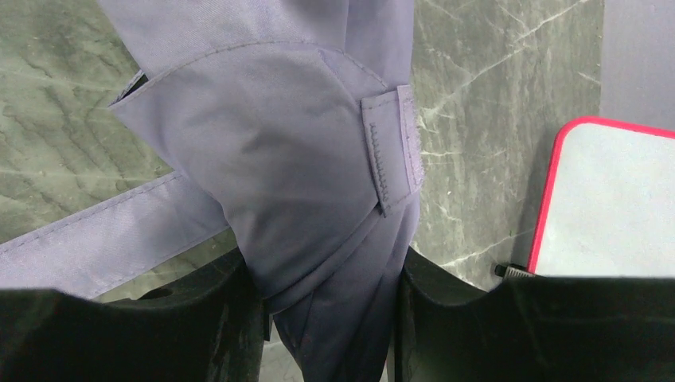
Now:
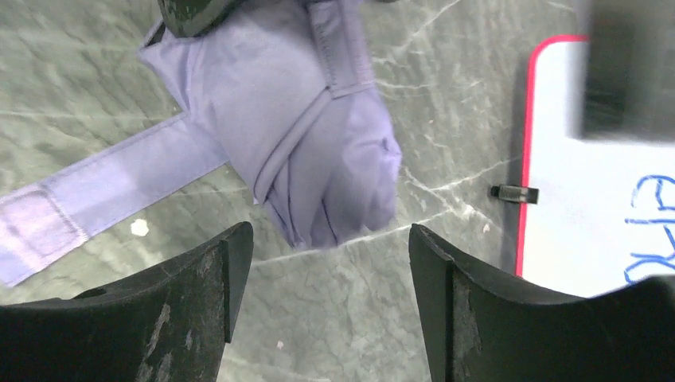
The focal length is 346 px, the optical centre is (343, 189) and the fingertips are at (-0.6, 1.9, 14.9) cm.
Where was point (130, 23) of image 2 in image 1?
[119, 56]
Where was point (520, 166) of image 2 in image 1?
[529, 246]
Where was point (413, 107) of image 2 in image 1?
[434, 176]
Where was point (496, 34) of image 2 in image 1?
[527, 102]
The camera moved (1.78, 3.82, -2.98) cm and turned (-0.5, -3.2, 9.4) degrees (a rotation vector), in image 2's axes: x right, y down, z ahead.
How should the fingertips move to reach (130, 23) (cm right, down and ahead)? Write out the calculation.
Same point in image 1: (119, 56)
Lens distortion: small
With the camera's turn undone = (119, 56) rotated by (0.5, 3.2, -9.4) degrees = (127, 93)
Parallax in y = 93 - 23 = 70 px
Pixels from centre = 93 - 189 = -96 px
Depth = (focal length × move down - pixels from centre × move ahead) / parallax = (346 × 3.82 - (-96) × (-2.98)) / 70 = (1321.72 - 286.08) / 70 = 1035.64 / 70 = 14.8 cm
Right of the camera ≈ -9.3 cm
Down from the camera ≈ -7.1 cm
From the fingertips = (right, down, depth) - fingertips = (-9.3, -7.1, 14.8) - (-0.6, 1.9, 14.9) = (-8.7, -9.0, -0.1) cm
Between the fingers? no
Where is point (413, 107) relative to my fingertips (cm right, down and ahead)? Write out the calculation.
Same point in image 1: (434, 176)
Lens distortion: small
With the camera's turn undone = (434, 176) rotated by (0.5, 3.2, -9.4) degrees = (451, 156)
Parallax in y = 156 - 107 = 49 px
Pixels from centre = 156 - 189 = -33 px
Depth = (focal length × move down - pixels from centre × move ahead) / parallax = (346 × 3.82 - (-33) × (-2.98)) / 49 = (1321.72 - 98.34) / 49 = 1223.38 / 49 = 25.0 cm
Right of the camera = (x - centre x) × depth / focal length = (413 - 343) × 25.0 / 346 = 5.1 cm
Down from the camera = (y - centre y) × depth / focal length = (107 - 189) × 25.0 / 346 = -5.9 cm
From the fingertips = (right, down, depth) - fingertips = (5.1, -5.9, 25.0) - (-0.6, 1.9, 14.9) = (5.7, -7.8, 10.1) cm
Between the fingers? no
